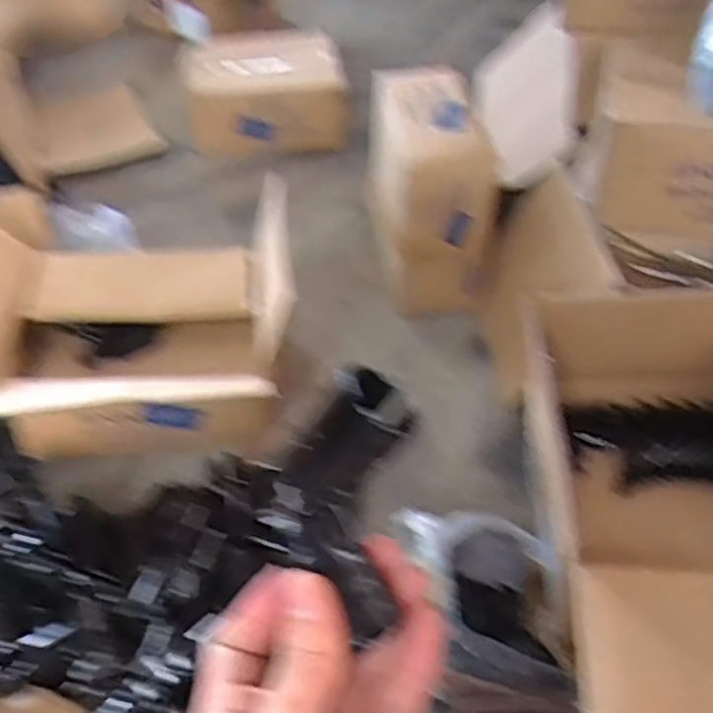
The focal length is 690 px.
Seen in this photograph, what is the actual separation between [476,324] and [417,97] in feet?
1.250

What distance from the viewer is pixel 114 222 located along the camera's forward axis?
3.883 ft

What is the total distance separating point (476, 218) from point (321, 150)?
65.6 cm

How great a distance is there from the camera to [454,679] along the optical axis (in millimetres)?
661

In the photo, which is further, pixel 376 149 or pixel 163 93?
pixel 163 93

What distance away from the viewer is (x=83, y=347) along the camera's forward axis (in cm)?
96.7

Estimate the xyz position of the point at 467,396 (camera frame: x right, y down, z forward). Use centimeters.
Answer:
(16.6, 6.0, 103.8)

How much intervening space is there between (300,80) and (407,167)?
641mm

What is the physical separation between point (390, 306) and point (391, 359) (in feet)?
0.465

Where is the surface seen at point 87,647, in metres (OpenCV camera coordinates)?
(-0.241, 0.261, 0.621)

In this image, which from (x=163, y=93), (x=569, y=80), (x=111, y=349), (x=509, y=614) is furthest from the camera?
(x=163, y=93)

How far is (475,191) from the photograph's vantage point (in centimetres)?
102.8

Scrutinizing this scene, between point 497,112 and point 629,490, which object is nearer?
point 629,490

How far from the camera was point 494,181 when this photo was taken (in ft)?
3.425

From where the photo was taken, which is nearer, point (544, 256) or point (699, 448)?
point (699, 448)

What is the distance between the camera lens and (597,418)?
0.878 m

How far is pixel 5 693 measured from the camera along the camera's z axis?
0.614 meters

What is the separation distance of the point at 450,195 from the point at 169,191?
672mm

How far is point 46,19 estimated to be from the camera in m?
1.982

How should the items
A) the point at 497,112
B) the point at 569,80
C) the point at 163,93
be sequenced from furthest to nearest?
the point at 163,93
the point at 497,112
the point at 569,80

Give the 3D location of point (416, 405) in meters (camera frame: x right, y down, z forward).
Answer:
(0.088, 0.072, 1.019)

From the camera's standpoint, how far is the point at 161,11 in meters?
2.022

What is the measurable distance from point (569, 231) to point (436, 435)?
34.6cm
